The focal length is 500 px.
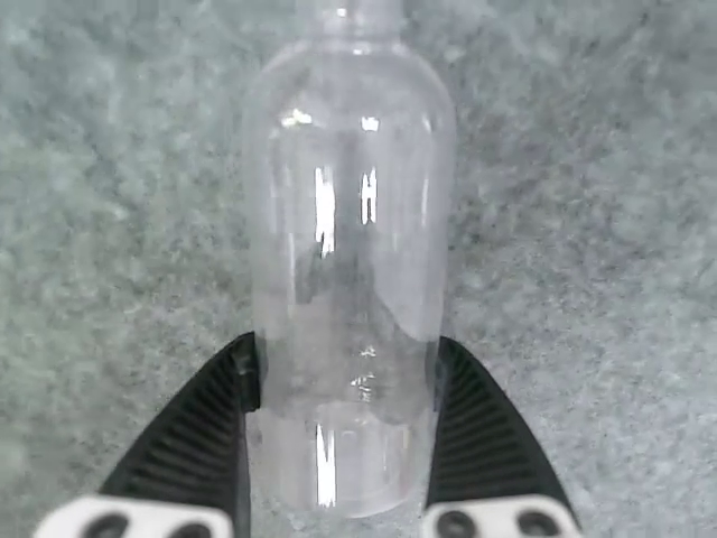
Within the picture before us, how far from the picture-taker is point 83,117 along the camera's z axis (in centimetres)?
11.4

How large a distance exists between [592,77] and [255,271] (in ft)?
0.30

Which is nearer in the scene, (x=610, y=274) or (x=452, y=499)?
(x=452, y=499)

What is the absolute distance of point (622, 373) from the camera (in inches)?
5.64

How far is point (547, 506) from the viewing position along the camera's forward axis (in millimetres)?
79

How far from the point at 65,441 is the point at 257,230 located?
0.278 feet

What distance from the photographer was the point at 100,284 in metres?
0.13

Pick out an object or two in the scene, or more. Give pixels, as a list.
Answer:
- clear capless bottle [341, 223]

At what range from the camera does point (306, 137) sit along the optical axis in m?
0.11

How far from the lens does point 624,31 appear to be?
0.11m

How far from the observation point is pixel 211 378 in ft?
0.35

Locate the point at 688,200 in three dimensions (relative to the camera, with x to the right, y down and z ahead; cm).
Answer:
(8.0, -1.7, 12.7)

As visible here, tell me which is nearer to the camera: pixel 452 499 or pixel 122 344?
pixel 452 499

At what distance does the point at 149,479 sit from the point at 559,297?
0.10 m

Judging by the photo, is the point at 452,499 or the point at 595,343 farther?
the point at 595,343

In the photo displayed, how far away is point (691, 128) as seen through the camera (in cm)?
12.1

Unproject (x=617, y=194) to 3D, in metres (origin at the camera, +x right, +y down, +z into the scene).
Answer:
(0.062, -0.019, 0.126)

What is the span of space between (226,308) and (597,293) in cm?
9.8
